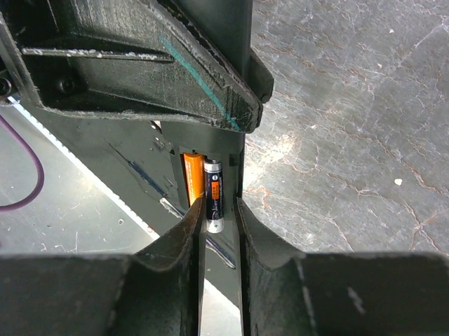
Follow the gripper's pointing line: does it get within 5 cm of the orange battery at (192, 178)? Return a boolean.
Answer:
True
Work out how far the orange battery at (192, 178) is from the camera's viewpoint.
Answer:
About 13.9 cm
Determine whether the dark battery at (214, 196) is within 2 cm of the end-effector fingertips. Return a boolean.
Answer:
True
